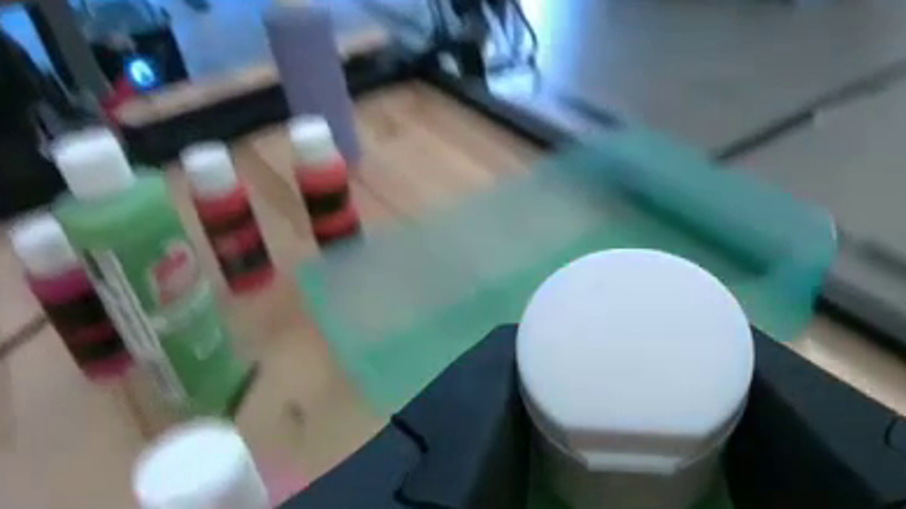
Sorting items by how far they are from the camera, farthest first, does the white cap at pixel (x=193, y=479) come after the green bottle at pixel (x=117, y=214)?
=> Yes.
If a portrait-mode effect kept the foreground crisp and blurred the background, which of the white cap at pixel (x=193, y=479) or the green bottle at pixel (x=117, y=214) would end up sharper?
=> The white cap.
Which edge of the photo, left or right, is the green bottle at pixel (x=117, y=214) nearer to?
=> Left.
